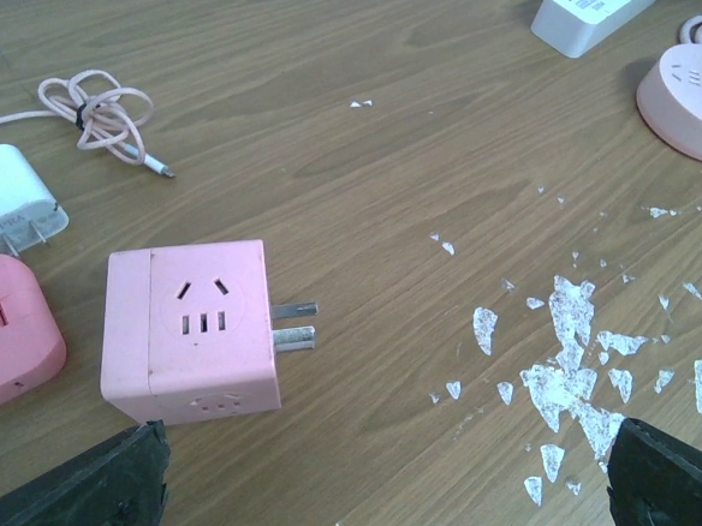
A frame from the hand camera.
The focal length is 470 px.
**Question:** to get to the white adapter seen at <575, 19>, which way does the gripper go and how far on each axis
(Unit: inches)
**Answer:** Right: 5.8 inches, up: 4.0 inches, forward: 13.6 inches

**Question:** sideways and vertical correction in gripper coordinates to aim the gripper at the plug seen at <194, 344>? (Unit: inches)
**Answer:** Left: 2.7 inches, down: 0.8 inches

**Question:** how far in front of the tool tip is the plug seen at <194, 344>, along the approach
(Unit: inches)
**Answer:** 2.8 inches

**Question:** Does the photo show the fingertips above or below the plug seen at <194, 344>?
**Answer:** Below

